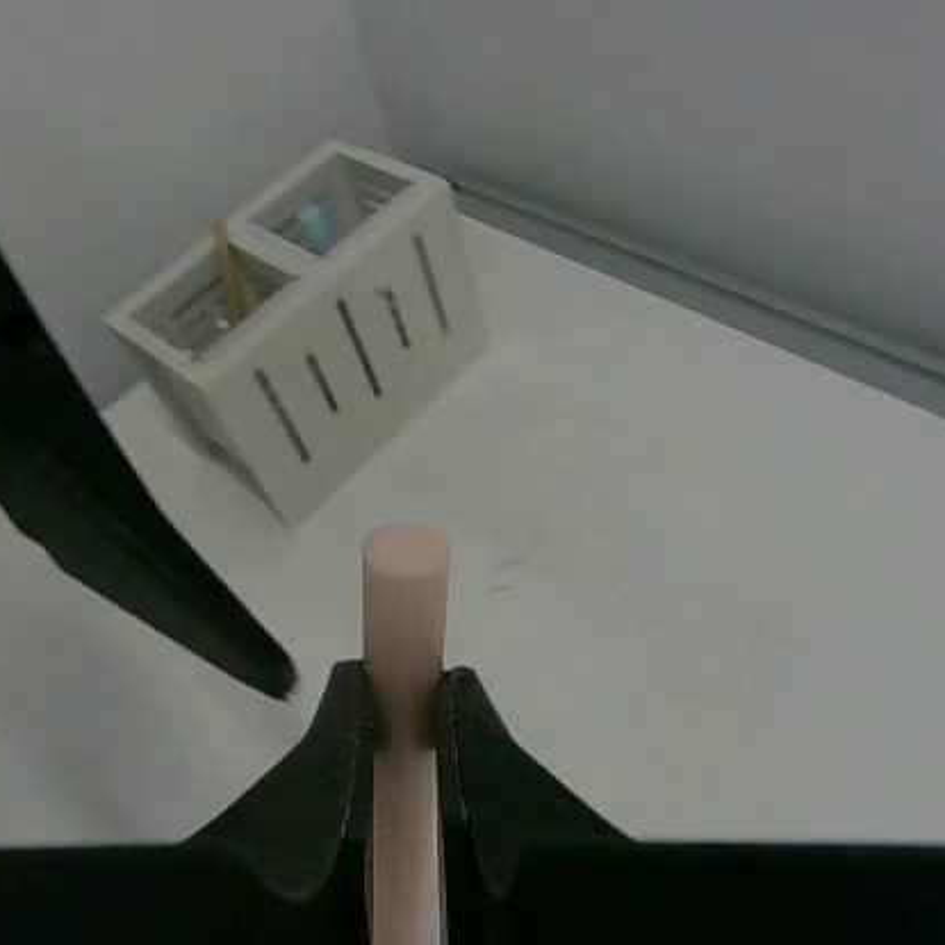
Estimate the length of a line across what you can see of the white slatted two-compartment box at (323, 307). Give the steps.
True size ≈ 16.4 cm
Edge pixels: (236, 212), (419, 412)
Size in pixels = √((419 − 236)² + (412 − 212)²) = 271 px
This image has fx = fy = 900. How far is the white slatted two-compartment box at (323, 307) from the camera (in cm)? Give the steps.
Depth = focal length × true size / size in pixels = 900 × 16.4 / 271 = 54.5 cm
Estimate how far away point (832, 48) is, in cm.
46.8
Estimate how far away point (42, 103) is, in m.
0.644
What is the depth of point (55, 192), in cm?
68.1
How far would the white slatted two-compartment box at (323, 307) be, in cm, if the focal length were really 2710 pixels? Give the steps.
Depth = focal length × true size / size in pixels = 2710 × 16.4 / 271 = 164.0 cm
